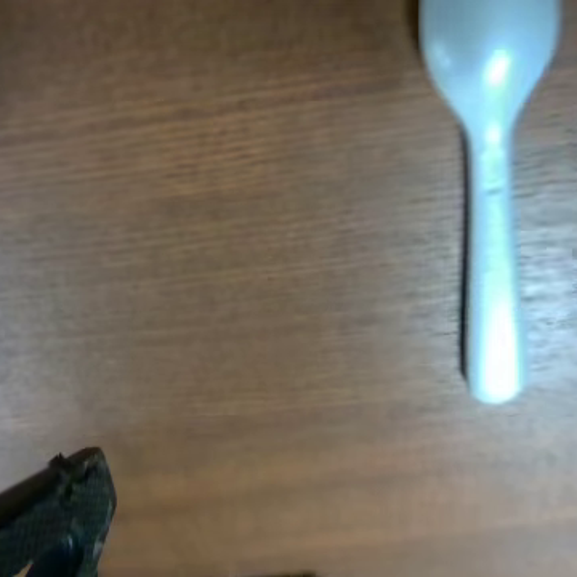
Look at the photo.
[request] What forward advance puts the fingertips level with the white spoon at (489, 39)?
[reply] The white spoon at (489, 39): 6.8 cm.
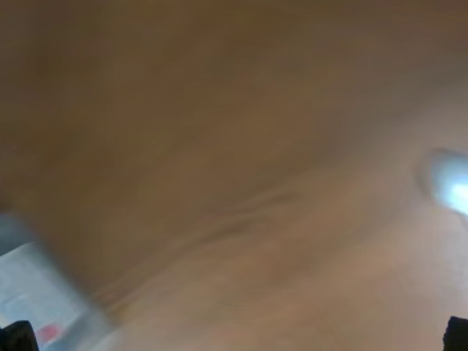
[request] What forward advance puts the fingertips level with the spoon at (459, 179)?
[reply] The spoon at (459, 179): 21.3 cm.
